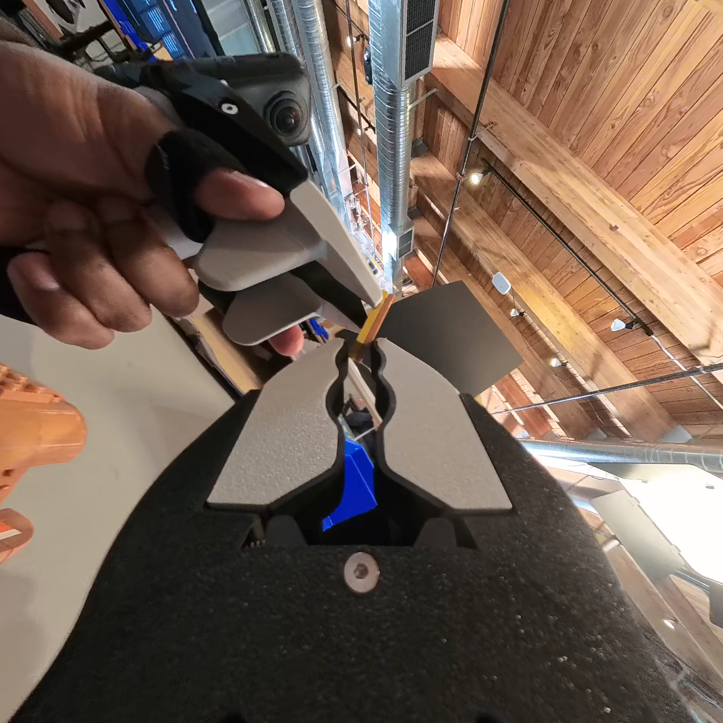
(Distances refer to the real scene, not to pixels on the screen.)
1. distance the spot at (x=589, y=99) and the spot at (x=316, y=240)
about 3.21 m
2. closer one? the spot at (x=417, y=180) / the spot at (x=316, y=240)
the spot at (x=316, y=240)
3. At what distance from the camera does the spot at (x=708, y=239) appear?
about 2.02 m
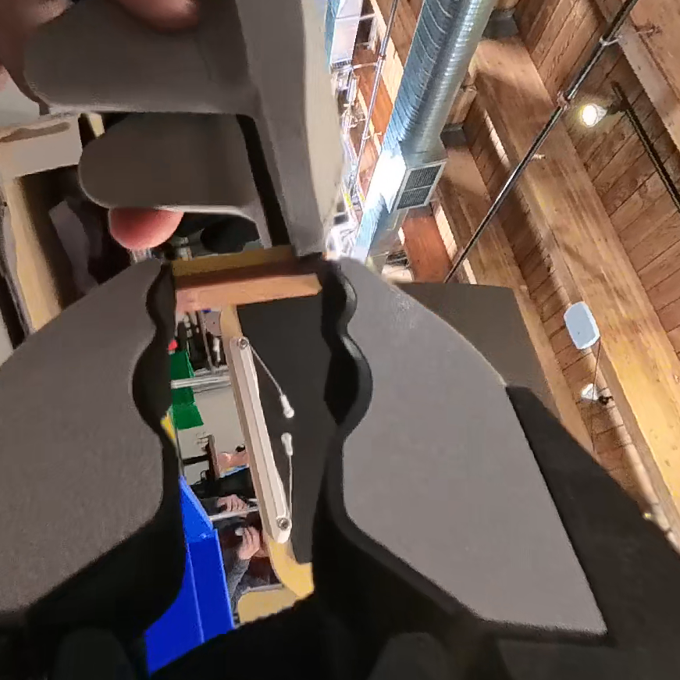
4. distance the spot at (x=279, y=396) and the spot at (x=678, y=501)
about 3.50 m
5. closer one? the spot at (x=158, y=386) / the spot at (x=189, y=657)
the spot at (x=158, y=386)
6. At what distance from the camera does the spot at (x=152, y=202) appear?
about 0.16 m
